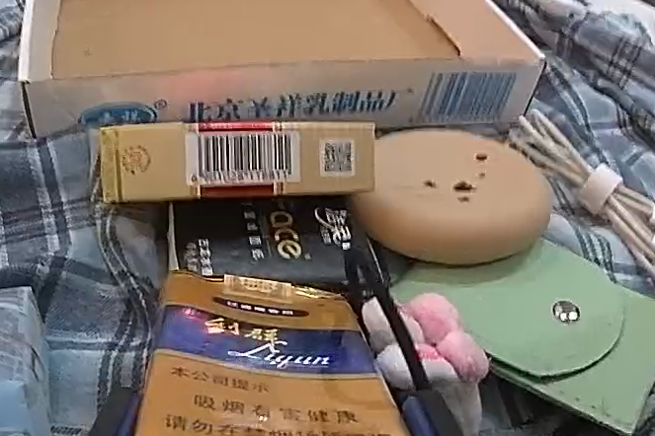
If image x increased to the left instead, would the x of the gold cigarette pack at (263, 407) minus the x of the green snap pouch at (569, 348) be positive or negative? Format: JSON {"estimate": "positive"}
Starting at the pink plush toy in the picture, which horizontal direction leads away from the black pack at (263, 240), right or left? Format: JSON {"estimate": "right"}
If the black pack at (263, 240) were stacked directly on top of the tan round pouch at (455, 200), which way would the black pack at (263, 240) have to shift sideways in the image: left or right? Format: JSON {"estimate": "right"}
If the gold cigarette pack at (263, 407) were moved halfway toward the pink plush toy, would it then be right of the pink plush toy in the camera's view? Format: JSON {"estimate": "no"}
Towing the black pack at (263, 240) and the gold cigarette pack at (263, 407) away from the lens together, is the gold cigarette pack at (263, 407) the trailing one? Format: JSON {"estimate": "yes"}
